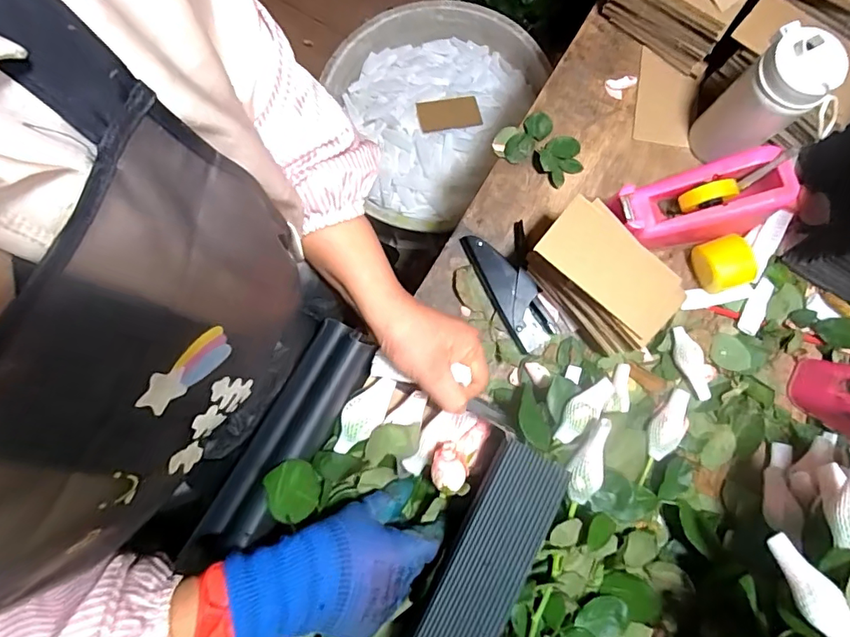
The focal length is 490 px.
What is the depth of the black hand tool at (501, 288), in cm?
57.9
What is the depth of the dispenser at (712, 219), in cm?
55.6
